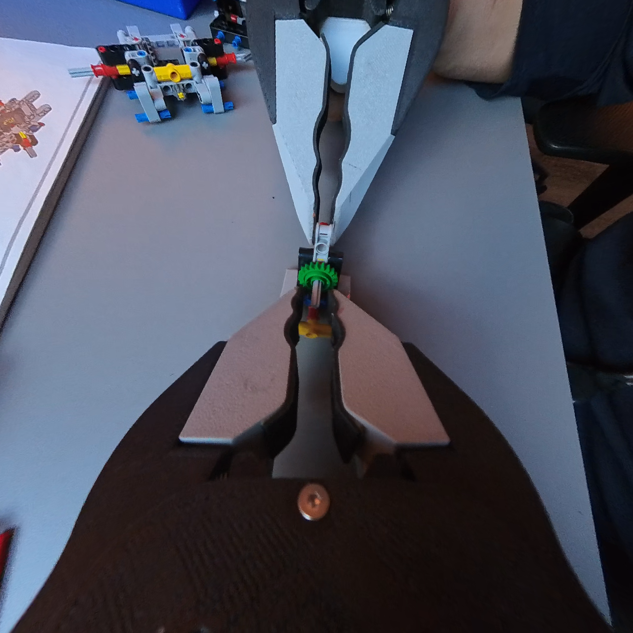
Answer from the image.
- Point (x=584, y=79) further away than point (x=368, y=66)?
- Yes
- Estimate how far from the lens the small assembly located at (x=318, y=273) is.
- Depth: 138 mm.
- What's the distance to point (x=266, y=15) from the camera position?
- I'd estimate 122 mm.
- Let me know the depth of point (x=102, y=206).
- 175 mm or so.
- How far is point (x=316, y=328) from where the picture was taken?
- Depth: 139 mm.
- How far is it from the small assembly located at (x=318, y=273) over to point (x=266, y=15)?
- Roughly 120 mm.
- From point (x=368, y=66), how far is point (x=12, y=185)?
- Around 225 mm, point to point.
